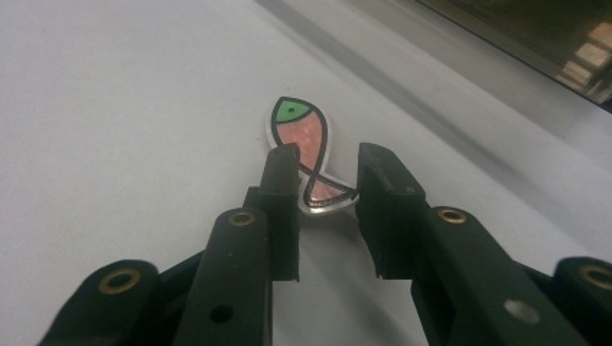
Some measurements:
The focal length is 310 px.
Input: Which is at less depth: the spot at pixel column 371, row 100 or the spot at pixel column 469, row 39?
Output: Closer: the spot at pixel column 371, row 100
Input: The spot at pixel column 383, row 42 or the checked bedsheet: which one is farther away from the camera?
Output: The camera can't see the checked bedsheet from here.
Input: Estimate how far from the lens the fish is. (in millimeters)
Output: I'd say 106 millimetres.
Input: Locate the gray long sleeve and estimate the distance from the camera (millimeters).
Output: I don't see any gray long sleeve in this image.
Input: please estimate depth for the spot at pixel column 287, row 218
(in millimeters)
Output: The spot at pixel column 287, row 218 sits about 77 millimetres away.
